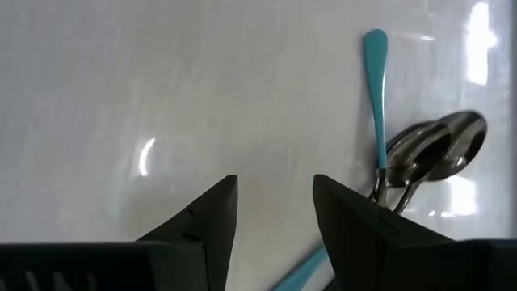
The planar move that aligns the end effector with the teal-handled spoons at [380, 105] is seven centimetres to the right and two centimetres up.
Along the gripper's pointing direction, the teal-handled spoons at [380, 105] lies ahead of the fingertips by nine centimetres.
